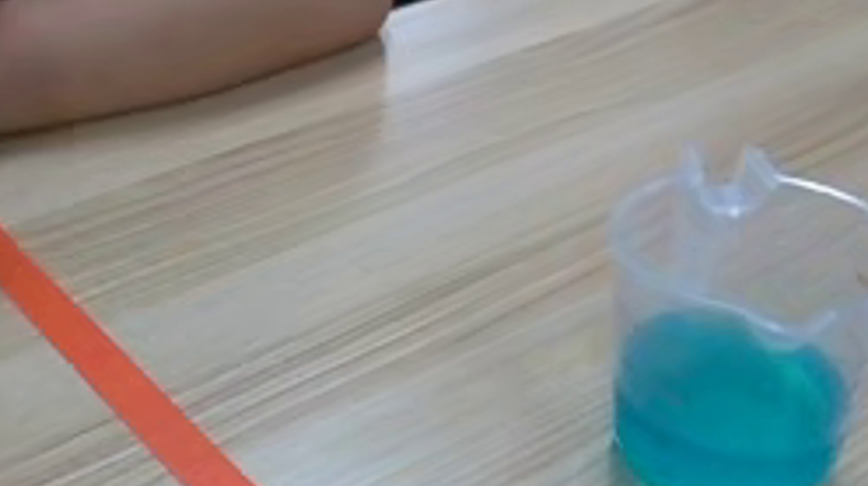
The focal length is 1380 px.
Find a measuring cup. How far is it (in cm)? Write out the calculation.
Location: (761, 281)
Edge pixels: (618, 284), (860, 384)
Span in the image = √((860 − 618)² + (384 − 284)²) = 262 px
Actual span ≈ 8.4 cm
Depth = focal length × actual span / span in the image = 1380 × 8.4 / 262 = 44.2 cm
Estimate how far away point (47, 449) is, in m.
0.477
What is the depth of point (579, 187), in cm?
62.5
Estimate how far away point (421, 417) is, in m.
0.496
